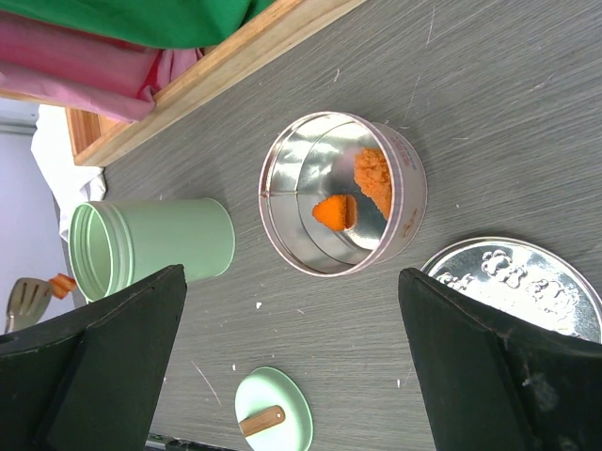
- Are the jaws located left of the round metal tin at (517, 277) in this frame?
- Yes
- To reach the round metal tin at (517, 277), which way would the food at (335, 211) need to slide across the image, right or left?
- Right
